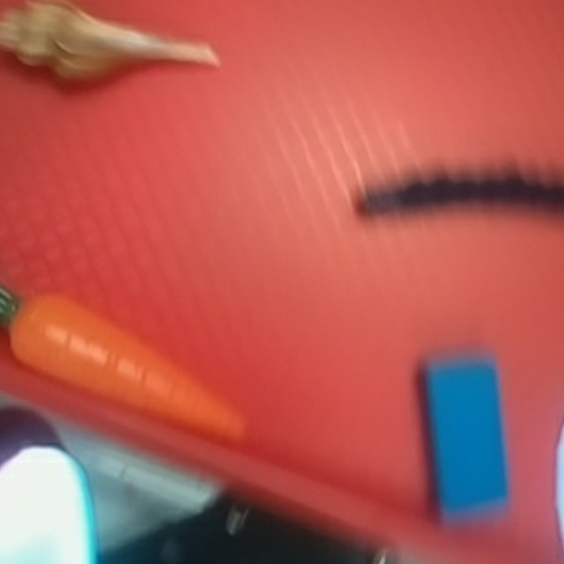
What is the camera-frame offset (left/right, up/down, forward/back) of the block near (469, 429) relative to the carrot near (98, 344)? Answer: 14.3 centimeters right, then 3.9 centimeters down, then 2.1 centimeters forward
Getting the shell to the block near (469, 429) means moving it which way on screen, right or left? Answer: Right
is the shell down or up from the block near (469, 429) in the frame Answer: Up
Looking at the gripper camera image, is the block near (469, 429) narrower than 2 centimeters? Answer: No
